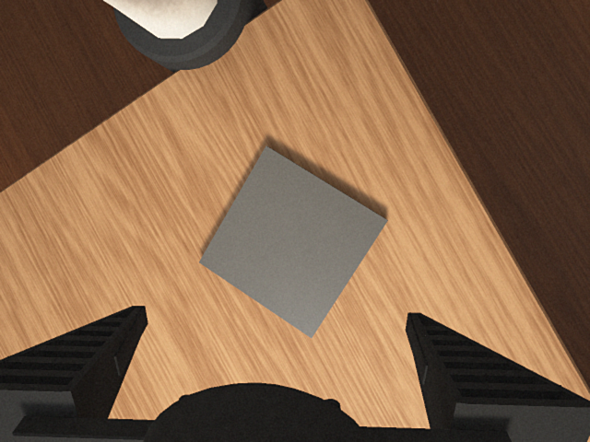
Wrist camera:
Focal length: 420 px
distance from camera to the tile seen at (291,241): 27.7 centimetres
the tile seen at (291,241) → point (287,331) length: 6.3 centimetres
d(point (445,77), point (486,27)): 14.9 centimetres
